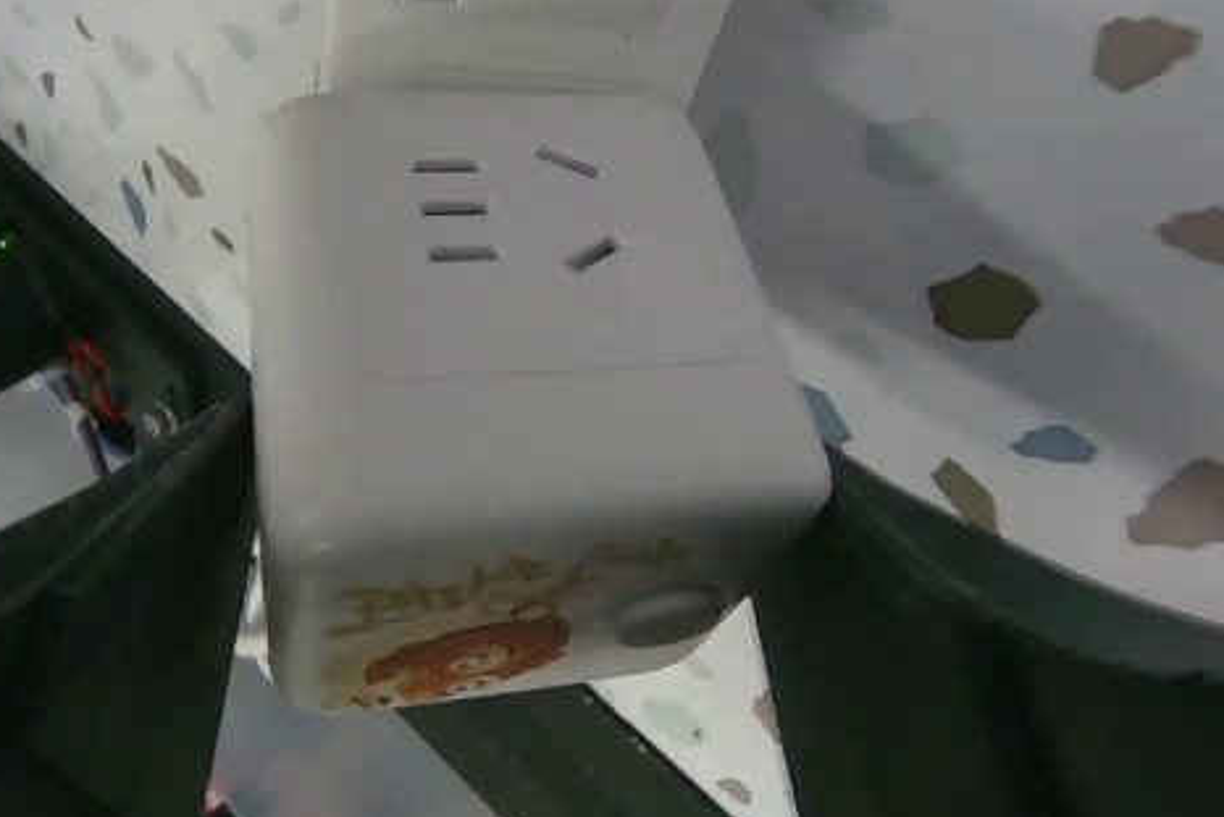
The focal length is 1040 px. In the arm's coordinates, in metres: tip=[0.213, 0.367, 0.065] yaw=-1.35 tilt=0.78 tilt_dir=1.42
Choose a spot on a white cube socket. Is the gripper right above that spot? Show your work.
White cube socket: pixel (537, 442)
Where the gripper would land: (704, 276)
Error right in the picture ≈ 0.027 m, ignoring height (the point only appears left of the landing spot because of the viewpoint)
Error up in the picture ≈ 0.031 m, ignoring height (the point only appears below the landing spot because of the viewpoint)
Picture right, in the arm's axes = (cos(yaw), sin(yaw)) = (cos(-1.35), sin(-1.35)) = (0.219, -0.976)
Picture up, in the arm's axes = (-sin(yaw), cos(yaw)) = (0.976, 0.219)
Move = error right * picture right + error up * picture up = 0.027 * (0.219, -0.976) + 0.031 * (0.976, 0.219) = (0.036, -0.020) m
New position = tip + move = (0.213, 0.367) + (0.036, -0.020) = (0.249, 0.347) m
Distance to move = sqrt(0.036^2 + (-0.020)^2) = 0.041 m
Lined up (within 0.02 m)? 0.041 >= 0.02, so no
